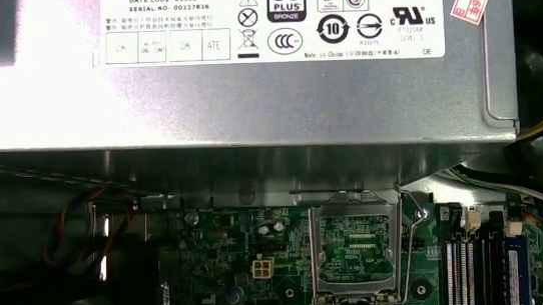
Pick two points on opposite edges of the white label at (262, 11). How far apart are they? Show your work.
Actual size ≈ 7.7 cm
Opposite edges: (101, 11), (443, 11)
Size in pixels = 443 − 101 = 342 px
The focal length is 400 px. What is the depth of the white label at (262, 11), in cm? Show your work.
Depth = focal length × actual size / size in pixels = 400 × 7.7 / 342 = 9.0 cm
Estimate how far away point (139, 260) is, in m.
0.197
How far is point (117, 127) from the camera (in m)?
0.088
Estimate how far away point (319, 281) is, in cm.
22.4
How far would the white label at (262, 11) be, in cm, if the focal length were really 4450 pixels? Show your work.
Depth = focal length × actual size / size in pixels = 4450 × 7.7 / 342 = 100.2 cm
